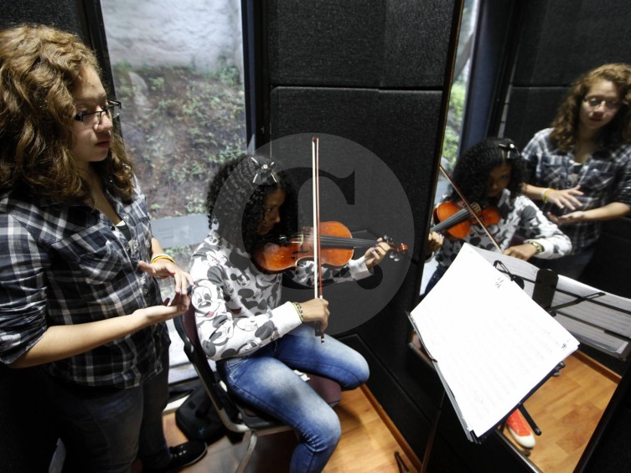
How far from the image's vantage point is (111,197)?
0.94 m

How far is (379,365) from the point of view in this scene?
5.63 feet

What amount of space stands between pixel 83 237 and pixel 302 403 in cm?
81

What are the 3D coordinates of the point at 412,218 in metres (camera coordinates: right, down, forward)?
(0.37, -0.07, 1.33)

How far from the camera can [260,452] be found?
4.98ft

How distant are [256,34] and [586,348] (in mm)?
1404

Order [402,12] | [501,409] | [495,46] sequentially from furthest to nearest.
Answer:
[402,12], [495,46], [501,409]

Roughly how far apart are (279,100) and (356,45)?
367 mm

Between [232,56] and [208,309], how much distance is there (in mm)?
994

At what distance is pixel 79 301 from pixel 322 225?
82 cm

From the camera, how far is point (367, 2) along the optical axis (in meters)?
1.30

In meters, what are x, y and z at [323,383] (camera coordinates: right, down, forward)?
(0.03, 0.56, 1.32)

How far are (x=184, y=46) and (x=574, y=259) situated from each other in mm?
1453

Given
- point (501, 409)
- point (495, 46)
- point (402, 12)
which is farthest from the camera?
point (402, 12)

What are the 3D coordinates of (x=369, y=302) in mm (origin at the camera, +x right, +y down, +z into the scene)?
(249, 308, 1621)

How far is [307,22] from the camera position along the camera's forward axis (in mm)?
1270

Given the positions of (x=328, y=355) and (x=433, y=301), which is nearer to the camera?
(x=433, y=301)

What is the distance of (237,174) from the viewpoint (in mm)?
1111

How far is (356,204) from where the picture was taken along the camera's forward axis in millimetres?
1518

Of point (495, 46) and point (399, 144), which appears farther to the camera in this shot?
point (399, 144)

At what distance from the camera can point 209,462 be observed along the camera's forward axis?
1.48 metres

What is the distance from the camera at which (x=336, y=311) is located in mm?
1593
